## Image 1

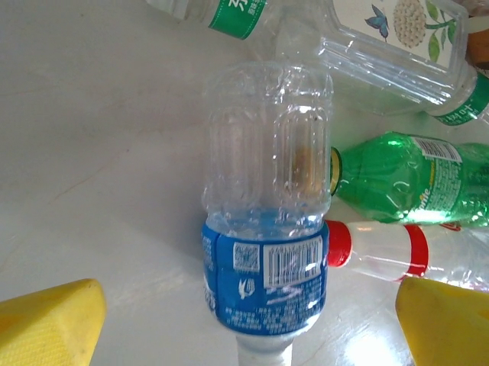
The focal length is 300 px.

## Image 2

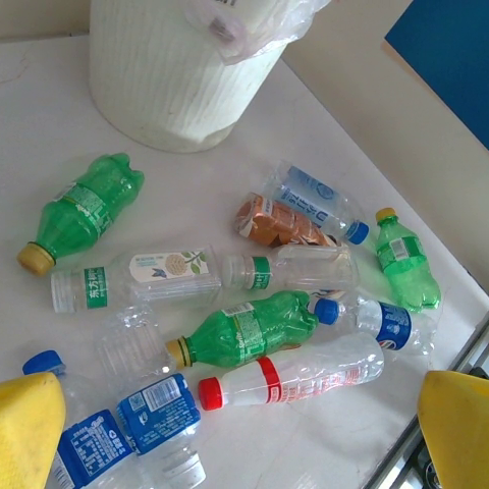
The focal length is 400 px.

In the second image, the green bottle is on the left.
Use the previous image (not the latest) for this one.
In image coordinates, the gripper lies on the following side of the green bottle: left.
